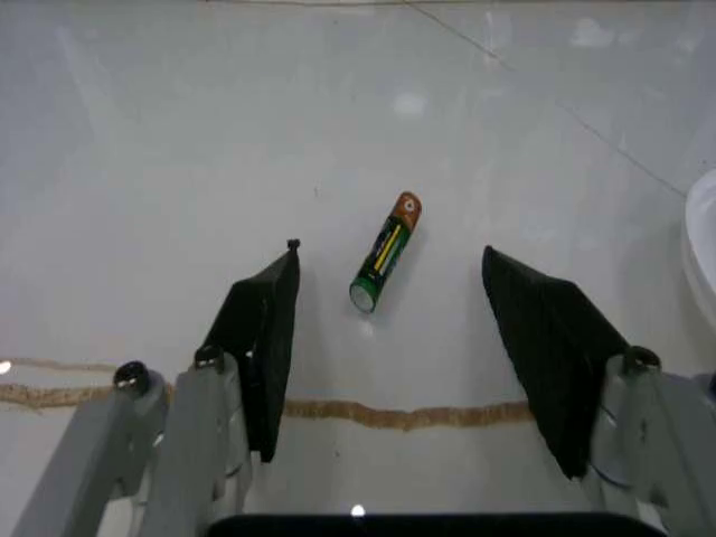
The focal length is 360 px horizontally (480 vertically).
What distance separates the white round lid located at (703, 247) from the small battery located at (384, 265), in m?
0.108
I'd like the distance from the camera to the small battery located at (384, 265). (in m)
0.117
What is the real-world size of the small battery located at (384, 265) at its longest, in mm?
41
